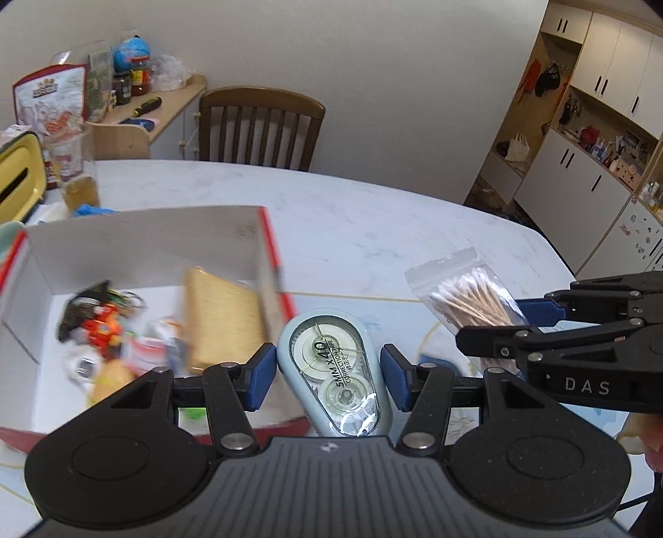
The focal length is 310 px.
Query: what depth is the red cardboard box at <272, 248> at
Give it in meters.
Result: 0.263 meters
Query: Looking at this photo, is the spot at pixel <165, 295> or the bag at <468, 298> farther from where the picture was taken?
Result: the spot at pixel <165, 295>
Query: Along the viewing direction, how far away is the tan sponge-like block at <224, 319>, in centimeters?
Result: 26.8 centimeters
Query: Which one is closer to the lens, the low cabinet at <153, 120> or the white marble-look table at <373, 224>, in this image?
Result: the white marble-look table
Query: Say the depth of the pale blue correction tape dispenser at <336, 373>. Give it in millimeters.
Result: 144 millimeters
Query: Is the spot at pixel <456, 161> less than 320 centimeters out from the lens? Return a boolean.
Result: true
